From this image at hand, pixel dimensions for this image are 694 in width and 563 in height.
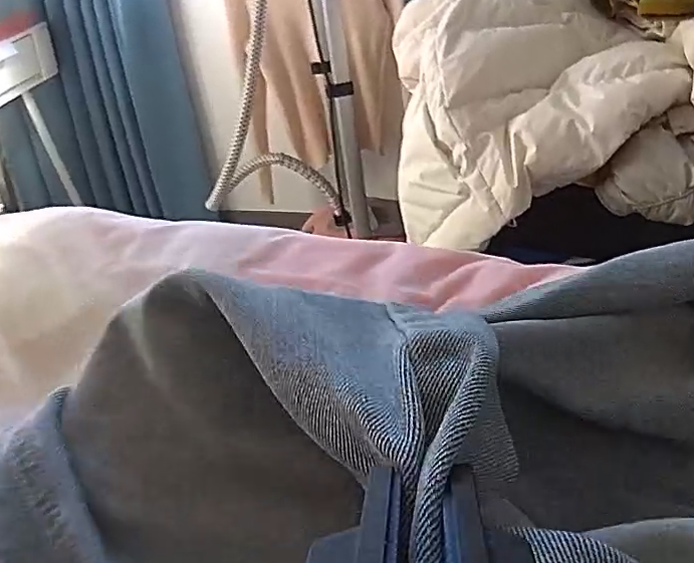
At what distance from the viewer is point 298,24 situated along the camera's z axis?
1.231 meters

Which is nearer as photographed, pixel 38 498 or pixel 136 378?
pixel 38 498

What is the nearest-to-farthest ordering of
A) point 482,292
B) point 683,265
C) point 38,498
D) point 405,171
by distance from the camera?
point 38,498 < point 683,265 < point 482,292 < point 405,171

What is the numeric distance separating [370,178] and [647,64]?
2.356 ft

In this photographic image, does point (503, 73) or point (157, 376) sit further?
point (503, 73)

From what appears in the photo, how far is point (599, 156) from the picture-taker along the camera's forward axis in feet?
2.334

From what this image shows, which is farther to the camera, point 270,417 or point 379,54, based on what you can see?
point 379,54

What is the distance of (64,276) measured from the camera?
15.48 inches

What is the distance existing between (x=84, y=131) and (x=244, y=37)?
2.033 feet

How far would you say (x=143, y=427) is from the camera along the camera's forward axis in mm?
180

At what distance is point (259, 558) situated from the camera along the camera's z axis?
153mm

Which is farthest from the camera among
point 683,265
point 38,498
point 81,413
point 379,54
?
point 379,54

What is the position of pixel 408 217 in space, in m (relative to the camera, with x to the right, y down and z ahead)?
(0.087, -0.093, 0.882)

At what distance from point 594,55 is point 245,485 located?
0.799m

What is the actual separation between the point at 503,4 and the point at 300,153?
27.64 inches

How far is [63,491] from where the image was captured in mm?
165

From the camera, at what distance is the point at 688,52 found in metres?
0.688

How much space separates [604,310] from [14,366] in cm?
33.0

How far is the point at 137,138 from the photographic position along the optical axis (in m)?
1.586

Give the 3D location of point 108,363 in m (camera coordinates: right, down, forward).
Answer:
(-0.080, 0.026, 0.194)

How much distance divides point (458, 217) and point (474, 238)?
1.42 inches

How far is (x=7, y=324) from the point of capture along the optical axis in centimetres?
36.2

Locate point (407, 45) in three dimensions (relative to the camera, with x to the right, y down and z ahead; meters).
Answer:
(0.088, -0.373, 0.918)
